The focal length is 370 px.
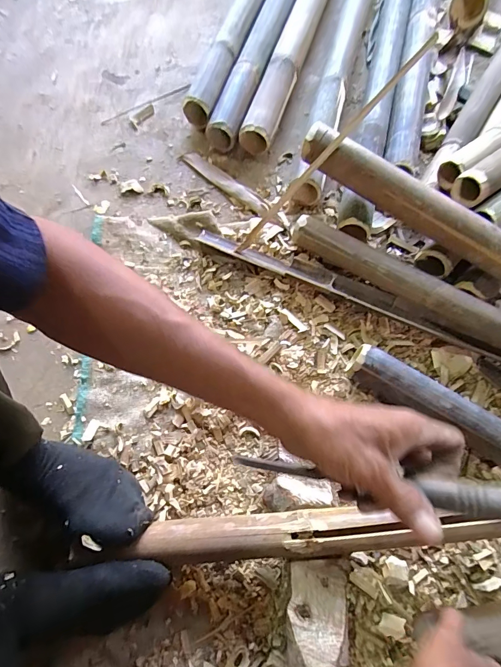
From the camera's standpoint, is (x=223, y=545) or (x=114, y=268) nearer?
(x=114, y=268)

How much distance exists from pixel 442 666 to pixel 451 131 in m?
0.784

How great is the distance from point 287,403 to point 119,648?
42.7 cm

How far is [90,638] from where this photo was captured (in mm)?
416

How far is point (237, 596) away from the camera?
0.445 meters

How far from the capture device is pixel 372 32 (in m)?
0.842

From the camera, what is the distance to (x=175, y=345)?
275 millimetres

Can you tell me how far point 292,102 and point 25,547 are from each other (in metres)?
0.870

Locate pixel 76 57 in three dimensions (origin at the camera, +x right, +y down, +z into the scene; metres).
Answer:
(-0.337, -0.516, 0.797)

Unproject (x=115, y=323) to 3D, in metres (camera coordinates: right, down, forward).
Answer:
(-0.100, -0.003, 0.277)

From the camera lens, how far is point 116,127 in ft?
2.423

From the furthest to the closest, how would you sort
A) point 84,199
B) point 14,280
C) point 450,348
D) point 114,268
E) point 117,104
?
point 117,104 → point 84,199 → point 450,348 → point 114,268 → point 14,280

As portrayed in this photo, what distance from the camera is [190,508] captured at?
0.487 metres

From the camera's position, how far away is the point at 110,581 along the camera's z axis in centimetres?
38.5

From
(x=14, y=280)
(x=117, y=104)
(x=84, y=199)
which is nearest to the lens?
(x=14, y=280)

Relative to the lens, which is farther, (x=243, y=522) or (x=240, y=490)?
(x=240, y=490)

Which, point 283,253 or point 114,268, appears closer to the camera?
point 114,268

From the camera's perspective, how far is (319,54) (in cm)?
81.1

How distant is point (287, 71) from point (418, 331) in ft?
1.675

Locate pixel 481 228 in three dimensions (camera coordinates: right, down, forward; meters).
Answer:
(0.313, -0.134, 0.524)

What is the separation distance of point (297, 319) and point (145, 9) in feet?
2.399

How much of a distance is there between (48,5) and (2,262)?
904mm

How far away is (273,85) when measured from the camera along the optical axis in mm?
705
